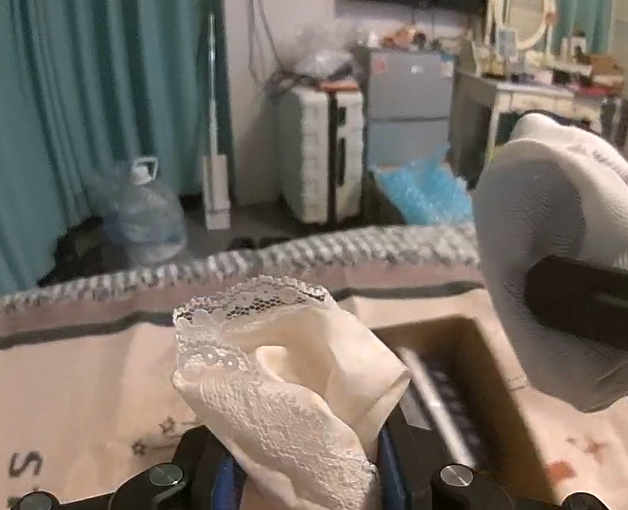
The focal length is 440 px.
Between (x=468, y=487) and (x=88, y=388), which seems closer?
(x=468, y=487)

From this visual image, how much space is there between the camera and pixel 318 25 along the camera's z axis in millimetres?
1804

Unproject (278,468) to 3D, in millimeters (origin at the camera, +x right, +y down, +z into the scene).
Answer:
(-7, 43, 81)

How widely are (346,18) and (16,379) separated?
6.426 ft

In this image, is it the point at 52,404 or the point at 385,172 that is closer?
the point at 52,404

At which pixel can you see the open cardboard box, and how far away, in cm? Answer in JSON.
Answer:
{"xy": [482, 381], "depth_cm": 31.1}

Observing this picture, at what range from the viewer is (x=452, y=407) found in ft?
0.954

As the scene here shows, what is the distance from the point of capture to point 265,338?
0.337ft

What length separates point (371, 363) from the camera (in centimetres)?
10.0

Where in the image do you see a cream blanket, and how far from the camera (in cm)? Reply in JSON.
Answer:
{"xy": [29, 445], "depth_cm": 33.1}

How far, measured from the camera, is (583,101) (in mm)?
1817

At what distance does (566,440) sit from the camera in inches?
13.76

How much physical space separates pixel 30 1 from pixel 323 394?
209.8 cm

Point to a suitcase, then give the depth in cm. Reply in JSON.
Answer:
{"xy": [319, 161], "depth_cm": 174.8}

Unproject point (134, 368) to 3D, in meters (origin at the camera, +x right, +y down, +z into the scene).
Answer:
(-0.183, 0.114, 0.407)

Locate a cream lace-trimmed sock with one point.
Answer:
[291,395]

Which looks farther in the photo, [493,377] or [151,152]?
[151,152]

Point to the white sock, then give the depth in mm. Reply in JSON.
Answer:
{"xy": [520, 214], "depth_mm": 115}

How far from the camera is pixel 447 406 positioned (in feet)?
0.959

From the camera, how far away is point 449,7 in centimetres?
184.4

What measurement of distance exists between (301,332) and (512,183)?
74 millimetres

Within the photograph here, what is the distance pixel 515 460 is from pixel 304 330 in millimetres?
240
